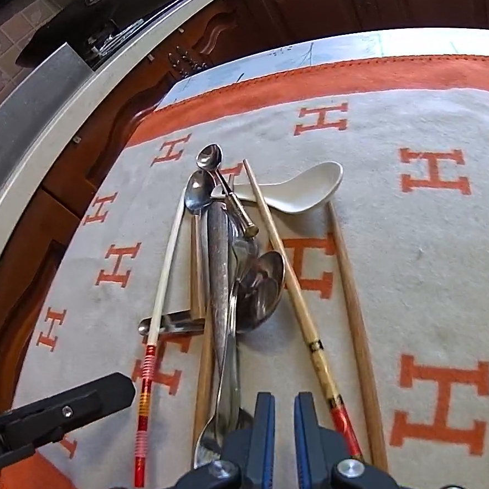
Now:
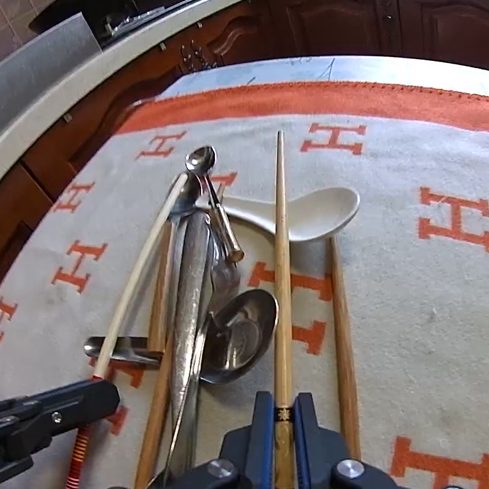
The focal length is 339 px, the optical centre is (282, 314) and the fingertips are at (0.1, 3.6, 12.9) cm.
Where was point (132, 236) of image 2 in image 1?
[162, 232]
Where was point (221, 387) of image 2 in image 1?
[255, 337]
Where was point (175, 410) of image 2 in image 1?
[220, 363]
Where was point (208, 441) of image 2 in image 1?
[249, 383]
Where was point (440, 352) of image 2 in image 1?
[430, 281]
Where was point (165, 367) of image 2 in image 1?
[208, 330]
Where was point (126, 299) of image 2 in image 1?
[164, 284]
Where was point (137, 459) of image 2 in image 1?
[193, 408]
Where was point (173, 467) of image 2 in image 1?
[221, 411]
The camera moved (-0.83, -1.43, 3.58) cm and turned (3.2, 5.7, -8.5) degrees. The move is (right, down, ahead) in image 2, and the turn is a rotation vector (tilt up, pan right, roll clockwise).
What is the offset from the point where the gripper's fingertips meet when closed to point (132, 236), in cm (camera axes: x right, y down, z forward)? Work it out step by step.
Match in image 1: (162, 232)
Lens distortion: too large to triangulate
Depth ~ 22.6 cm
Right of the camera ~ -10.9 cm
Down from the camera ~ -5.7 cm
Offset = (right, down, depth) - fingertips = (-10.9, -5.7, 22.6) - (0.1, 3.6, 12.9) = (-11.0, -9.3, 9.7) cm
Between the fingers? no
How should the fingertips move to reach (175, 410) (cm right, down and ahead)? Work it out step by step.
Match in image 1: (220, 363)
Lens distortion: too large to triangulate
Depth ~ 14.5 cm
Right of the camera ~ -4.9 cm
Down from the camera ~ 4.4 cm
Offset = (right, down, depth) - fingertips = (-4.9, 4.4, 14.5) - (0.1, 3.6, 12.9) = (-5.0, 0.8, 1.6) cm
Between the fingers? maybe
